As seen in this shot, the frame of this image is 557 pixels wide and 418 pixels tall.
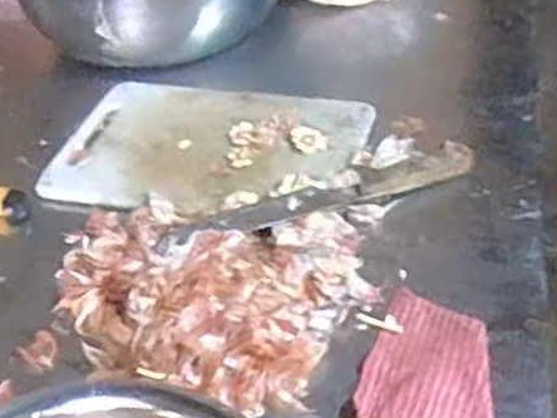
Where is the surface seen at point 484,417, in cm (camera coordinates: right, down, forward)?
(15.6, 15.9, 63.9)

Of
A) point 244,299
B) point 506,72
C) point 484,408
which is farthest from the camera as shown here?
point 506,72

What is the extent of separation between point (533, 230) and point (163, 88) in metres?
0.485

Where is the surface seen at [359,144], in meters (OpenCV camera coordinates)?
(0.088, -0.070, 0.918)

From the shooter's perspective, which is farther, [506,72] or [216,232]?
[506,72]

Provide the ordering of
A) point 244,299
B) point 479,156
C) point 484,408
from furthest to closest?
point 479,156
point 244,299
point 484,408

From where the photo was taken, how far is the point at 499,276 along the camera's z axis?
77.0 centimetres

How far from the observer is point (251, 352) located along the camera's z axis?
2.210ft

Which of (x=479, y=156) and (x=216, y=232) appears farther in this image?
(x=479, y=156)

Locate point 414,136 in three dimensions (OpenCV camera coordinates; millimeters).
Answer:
(149, -80, 934)

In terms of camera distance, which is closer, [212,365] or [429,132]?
[212,365]

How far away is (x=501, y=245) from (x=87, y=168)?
0.449 metres

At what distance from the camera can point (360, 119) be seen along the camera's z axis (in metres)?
0.974

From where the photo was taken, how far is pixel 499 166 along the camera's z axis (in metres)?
0.894

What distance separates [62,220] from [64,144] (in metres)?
0.127

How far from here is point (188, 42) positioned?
41.56 inches

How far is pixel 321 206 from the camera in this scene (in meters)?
0.823

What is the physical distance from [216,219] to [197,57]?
0.350 m

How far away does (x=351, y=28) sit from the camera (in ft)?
3.738

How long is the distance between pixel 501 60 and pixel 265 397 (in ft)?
2.003

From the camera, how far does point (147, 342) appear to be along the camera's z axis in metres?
0.671

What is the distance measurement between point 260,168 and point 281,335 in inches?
9.76

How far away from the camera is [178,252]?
2.415 feet
